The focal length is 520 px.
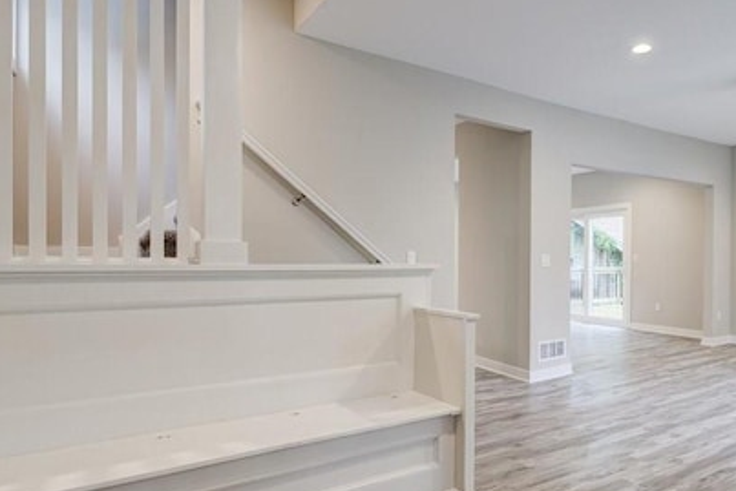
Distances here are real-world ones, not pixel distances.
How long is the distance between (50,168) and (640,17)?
3891mm

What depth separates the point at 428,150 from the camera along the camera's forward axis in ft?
14.3

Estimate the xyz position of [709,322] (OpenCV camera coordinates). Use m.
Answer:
(4.76, 1.07, 6.50)

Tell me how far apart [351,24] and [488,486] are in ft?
10.1

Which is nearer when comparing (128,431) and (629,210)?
(128,431)

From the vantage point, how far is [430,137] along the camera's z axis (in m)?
4.38

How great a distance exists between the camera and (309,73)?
3.94 metres

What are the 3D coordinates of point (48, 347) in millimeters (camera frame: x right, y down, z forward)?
(-1143, 379, 2091)

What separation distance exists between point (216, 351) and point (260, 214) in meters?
1.54

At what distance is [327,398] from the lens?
2540 mm

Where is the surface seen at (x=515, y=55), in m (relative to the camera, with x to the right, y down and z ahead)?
(1.18, -1.49, 3.97)

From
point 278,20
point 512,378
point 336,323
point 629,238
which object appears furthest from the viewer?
point 629,238

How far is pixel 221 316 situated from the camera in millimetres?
2347

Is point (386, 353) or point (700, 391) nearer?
point (386, 353)

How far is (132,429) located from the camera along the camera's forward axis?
218cm

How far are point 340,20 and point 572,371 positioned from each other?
3937 mm

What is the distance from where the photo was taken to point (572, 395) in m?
4.23

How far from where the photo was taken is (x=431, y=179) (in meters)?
4.37

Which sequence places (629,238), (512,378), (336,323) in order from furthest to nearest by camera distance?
(629,238)
(512,378)
(336,323)

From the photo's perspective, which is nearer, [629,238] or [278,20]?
[278,20]

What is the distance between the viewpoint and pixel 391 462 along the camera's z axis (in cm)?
235

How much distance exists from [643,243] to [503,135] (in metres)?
4.34

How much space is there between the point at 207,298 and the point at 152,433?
0.57 metres
